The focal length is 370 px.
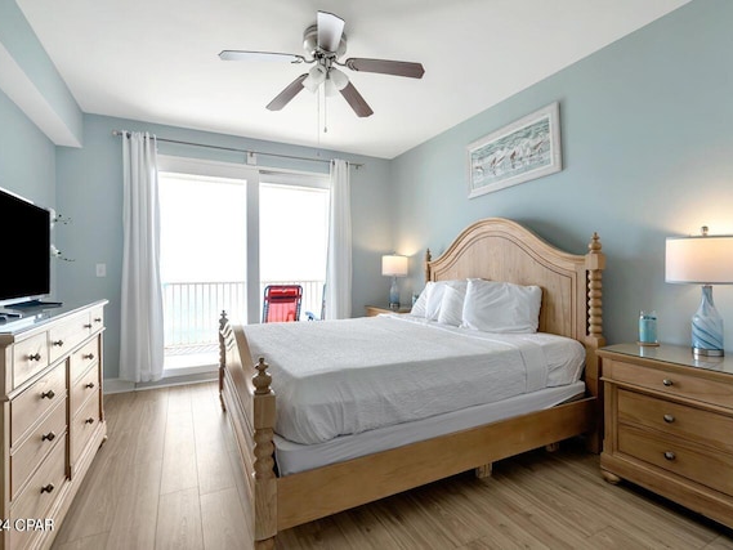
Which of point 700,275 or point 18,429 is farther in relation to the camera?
point 700,275

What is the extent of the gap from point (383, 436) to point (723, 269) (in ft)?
5.83

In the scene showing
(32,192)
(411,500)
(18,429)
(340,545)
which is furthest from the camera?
(32,192)

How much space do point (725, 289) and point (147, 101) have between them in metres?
4.47

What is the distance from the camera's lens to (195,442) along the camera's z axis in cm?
258

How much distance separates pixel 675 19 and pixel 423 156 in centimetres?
260

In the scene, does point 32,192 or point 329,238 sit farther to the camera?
point 329,238

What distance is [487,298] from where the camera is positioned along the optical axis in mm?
2876

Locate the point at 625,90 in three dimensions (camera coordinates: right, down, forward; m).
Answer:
(1.72, -1.22, 2.38)

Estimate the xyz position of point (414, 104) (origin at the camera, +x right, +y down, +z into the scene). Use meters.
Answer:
(0.45, -1.59, 3.41)

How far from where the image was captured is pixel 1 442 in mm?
1214

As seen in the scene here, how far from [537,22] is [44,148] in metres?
4.01

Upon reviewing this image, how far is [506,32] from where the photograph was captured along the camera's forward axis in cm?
235

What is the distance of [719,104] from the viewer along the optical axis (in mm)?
1943

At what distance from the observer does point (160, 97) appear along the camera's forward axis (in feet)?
10.7

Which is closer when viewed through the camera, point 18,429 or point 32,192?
point 18,429

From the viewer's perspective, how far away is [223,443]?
2.56 metres

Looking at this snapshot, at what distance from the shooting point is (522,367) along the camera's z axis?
6.85 ft

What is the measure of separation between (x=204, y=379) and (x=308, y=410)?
120 inches

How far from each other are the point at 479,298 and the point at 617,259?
0.97 m

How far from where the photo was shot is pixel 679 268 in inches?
70.9

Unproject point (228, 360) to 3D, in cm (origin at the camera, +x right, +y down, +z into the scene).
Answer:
(-105, 65, 281)

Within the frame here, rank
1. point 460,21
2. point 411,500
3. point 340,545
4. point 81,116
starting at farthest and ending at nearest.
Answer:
point 81,116
point 460,21
point 411,500
point 340,545
